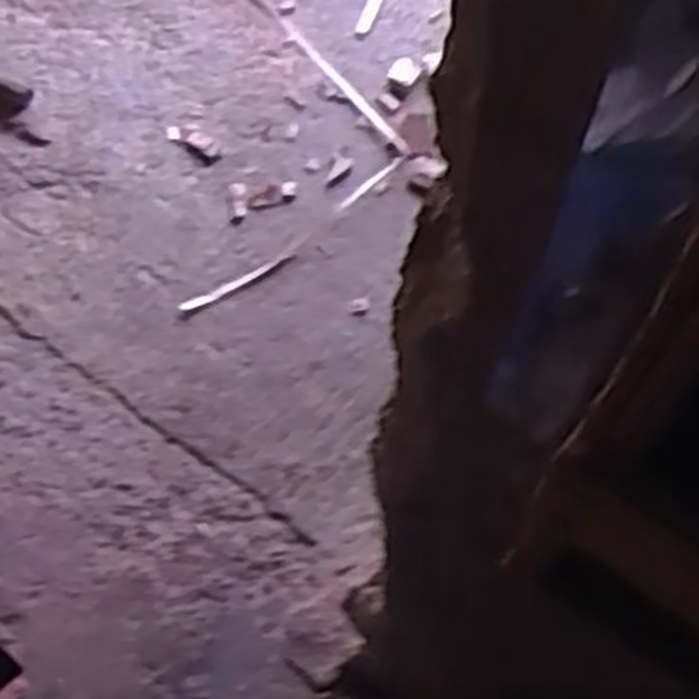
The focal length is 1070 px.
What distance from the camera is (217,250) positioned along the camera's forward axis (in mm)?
1685

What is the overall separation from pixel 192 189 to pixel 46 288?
0.938 ft

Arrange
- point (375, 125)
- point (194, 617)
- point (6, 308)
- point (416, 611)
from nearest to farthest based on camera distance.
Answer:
1. point (416, 611)
2. point (194, 617)
3. point (6, 308)
4. point (375, 125)

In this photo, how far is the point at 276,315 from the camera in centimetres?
163.6

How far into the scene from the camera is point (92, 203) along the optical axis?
171.4 centimetres

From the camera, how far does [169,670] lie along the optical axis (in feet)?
4.640

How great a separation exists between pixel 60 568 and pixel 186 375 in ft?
1.059

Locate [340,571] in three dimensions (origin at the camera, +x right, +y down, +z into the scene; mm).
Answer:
(-13, 303, 1479)

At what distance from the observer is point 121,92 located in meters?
1.827

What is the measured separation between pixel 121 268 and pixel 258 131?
0.346 metres

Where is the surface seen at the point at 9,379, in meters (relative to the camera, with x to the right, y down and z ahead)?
(-0.501, 0.045, 1.572)

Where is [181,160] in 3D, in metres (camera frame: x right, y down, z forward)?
(-0.279, -0.314, 1.760)

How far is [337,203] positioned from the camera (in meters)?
1.733

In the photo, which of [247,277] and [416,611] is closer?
[416,611]

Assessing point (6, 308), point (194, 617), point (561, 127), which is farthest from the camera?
point (6, 308)

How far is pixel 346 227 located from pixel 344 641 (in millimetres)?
647

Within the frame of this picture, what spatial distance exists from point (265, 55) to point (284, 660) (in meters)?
1.035

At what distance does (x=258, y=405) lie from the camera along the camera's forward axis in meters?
1.571

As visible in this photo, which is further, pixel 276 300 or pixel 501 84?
pixel 276 300

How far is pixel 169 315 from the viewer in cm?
161.9

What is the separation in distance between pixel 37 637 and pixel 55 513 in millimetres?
166

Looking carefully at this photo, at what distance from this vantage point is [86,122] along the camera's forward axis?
1.777 metres

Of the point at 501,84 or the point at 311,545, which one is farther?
the point at 311,545
